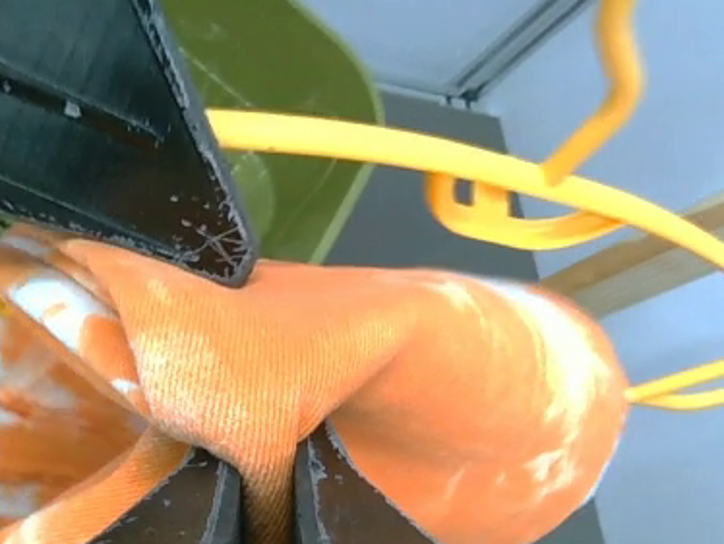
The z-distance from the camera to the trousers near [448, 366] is 0.154 metres.
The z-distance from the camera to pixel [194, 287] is 0.132 metres.
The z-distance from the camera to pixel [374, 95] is 0.571 metres.
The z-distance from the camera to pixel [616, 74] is 0.171 metres.
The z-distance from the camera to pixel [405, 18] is 0.835 metres.
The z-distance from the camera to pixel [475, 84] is 0.943 metres.
